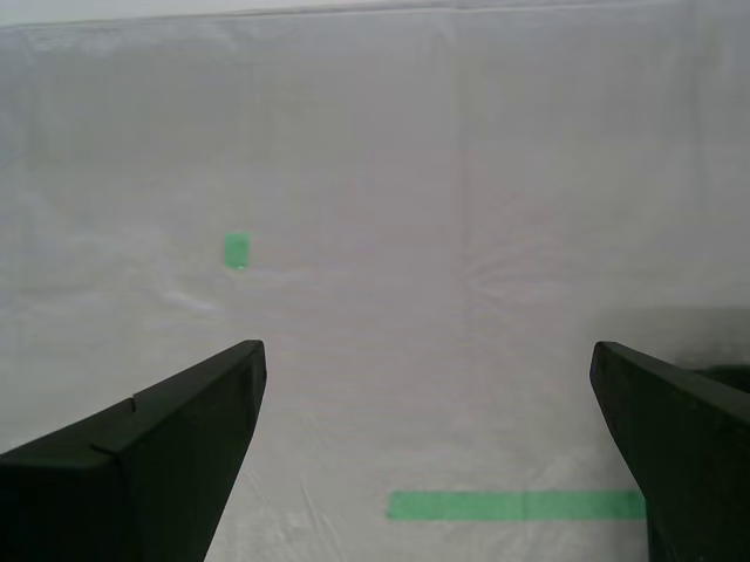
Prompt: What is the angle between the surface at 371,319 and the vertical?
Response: Around 90°.

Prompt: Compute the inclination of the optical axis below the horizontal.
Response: Around 82°.

